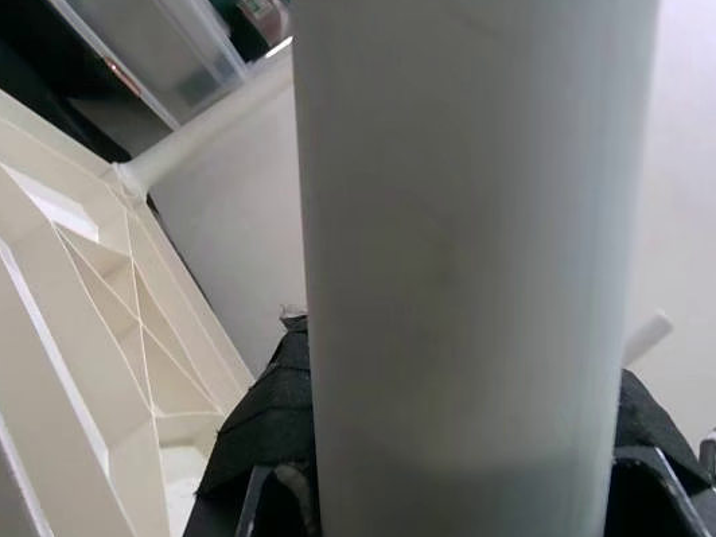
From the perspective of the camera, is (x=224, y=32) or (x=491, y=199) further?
(x=224, y=32)

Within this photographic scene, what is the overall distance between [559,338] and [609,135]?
2.0 centimetres

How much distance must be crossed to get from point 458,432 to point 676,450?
1.23 inches

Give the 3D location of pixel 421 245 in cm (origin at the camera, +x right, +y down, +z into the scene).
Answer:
(0.6, -0.2, 5.0)

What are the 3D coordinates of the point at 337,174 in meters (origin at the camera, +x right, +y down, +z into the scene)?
(-0.002, -0.009, 0.052)

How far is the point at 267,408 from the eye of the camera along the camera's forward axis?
7.1 centimetres

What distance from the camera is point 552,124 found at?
0.047m

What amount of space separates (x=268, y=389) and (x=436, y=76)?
0.048 meters

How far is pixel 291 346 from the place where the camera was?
8.6 cm

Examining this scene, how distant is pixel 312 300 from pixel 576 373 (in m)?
0.029

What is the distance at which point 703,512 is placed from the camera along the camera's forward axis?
58 millimetres

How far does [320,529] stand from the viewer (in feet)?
0.207

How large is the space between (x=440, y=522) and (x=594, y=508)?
0.061ft

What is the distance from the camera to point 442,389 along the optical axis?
0.053m

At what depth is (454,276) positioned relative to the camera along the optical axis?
51 millimetres

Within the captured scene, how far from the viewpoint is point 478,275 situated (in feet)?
0.165

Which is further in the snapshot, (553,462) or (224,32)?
(224,32)

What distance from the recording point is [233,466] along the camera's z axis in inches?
2.56

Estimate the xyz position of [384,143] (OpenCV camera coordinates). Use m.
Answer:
(0.002, -0.011, 0.049)
